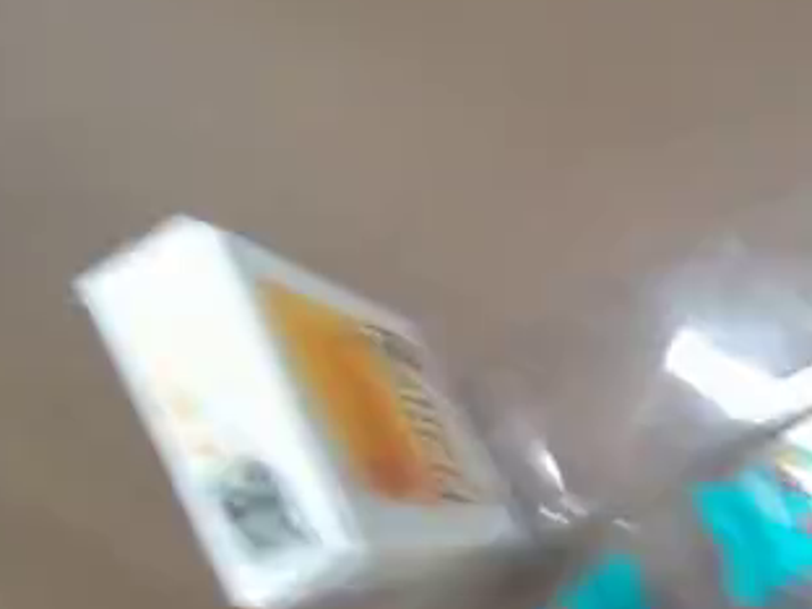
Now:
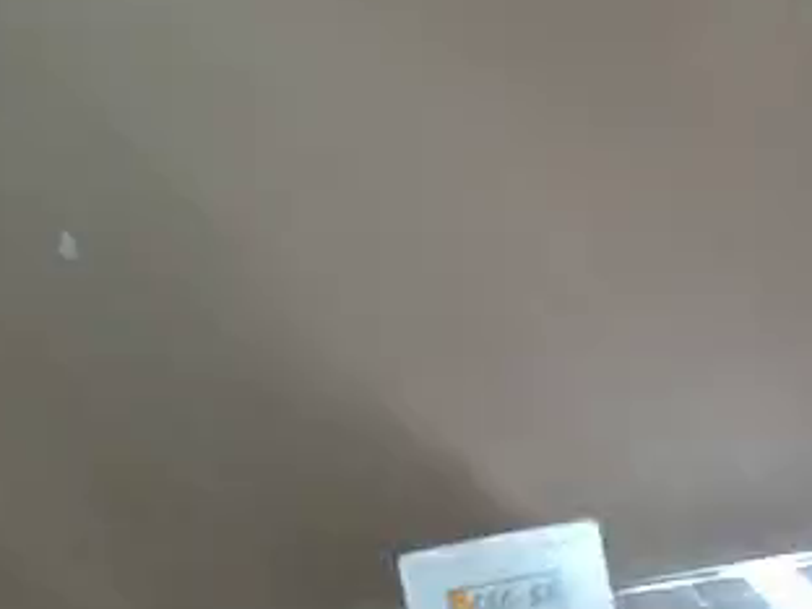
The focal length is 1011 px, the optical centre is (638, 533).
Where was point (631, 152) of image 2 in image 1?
[453, 61]
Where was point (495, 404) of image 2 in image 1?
[411, 307]
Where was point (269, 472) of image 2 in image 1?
hidden
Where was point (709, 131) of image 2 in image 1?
[510, 17]
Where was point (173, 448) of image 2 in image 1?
hidden
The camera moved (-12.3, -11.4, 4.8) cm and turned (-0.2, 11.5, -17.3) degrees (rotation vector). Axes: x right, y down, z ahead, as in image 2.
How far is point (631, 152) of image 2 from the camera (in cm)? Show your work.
In image 1: (453, 61)
Lens distortion: small
With the camera's turn undone = (453, 61) rotated by (0.2, -11.5, 17.3) degrees = (396, -31)
Parallax in x = 396 - 631 = -235 px
Pixels from centre = 396 - 638 = -242 px
Depth = (focal length * move right - pixels from centre * move ahead) / parallax = (1011 * (-12.3) - (-242) * 4.8) / (-235) = (-12435.3 - (-1161.6)) / (-235) = -11273.7 / (-235) = 48.0 cm
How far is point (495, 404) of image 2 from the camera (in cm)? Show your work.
In image 1: (411, 307)
Lens distortion: small
With the camera's turn undone = (411, 307) rotated by (0.2, -11.5, 17.3) degrees = (273, 197)
Parallax in x = 273 - 495 = -222 px
Pixels from centre = 273 - 638 = -365 px
Depth = (focal length * move right - pixels from centre * move ahead) / parallax = (1011 * (-12.3) - (-365) * 4.8) / (-222) = (-12435.3 - (-1752)) / (-222) = -10683.3 / (-222) = 48.1 cm
